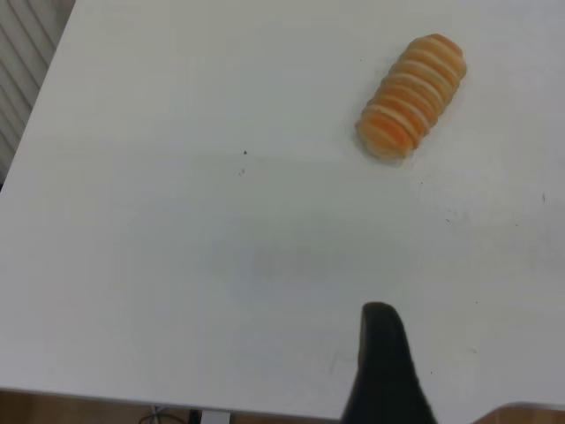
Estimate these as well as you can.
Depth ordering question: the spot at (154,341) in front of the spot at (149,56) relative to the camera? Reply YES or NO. YES
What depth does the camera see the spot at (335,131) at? Maybe 20.5 inches.
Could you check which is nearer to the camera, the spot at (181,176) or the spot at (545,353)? The spot at (545,353), it seems.
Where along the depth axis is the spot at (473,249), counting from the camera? 18.4 inches or so.
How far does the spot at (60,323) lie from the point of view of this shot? I'd say 17.1 inches.
